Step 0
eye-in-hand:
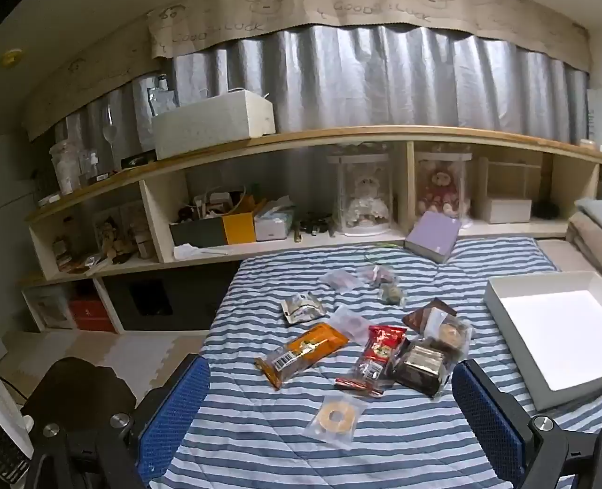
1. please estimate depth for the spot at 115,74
77.4 cm
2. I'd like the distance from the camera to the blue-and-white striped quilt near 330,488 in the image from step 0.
20.8 cm
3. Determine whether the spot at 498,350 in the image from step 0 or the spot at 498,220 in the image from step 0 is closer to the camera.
the spot at 498,350 in the image from step 0
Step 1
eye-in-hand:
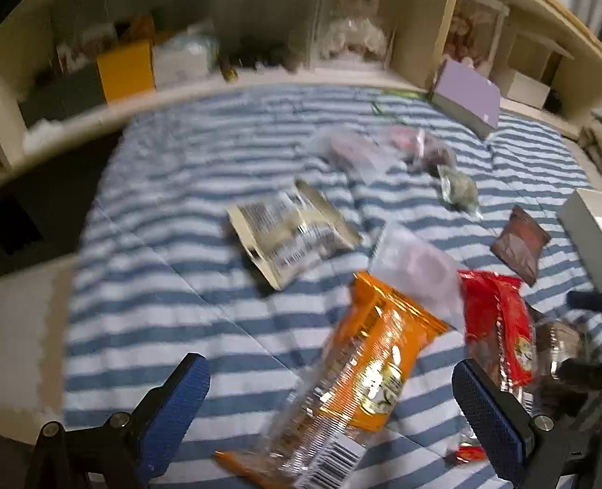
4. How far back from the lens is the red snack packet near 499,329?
12.5 cm
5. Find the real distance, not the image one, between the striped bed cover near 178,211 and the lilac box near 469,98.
34.4 cm
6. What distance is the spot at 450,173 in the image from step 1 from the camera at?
22.4 cm
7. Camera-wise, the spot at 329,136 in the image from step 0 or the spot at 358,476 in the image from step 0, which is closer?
the spot at 358,476 in the image from step 0
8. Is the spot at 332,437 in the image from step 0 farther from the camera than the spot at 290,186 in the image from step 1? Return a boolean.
true
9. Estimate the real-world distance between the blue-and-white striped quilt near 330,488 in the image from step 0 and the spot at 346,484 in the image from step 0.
1.7 cm
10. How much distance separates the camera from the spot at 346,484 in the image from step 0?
21.0 cm
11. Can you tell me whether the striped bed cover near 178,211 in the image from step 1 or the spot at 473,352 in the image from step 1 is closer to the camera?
the spot at 473,352 in the image from step 1
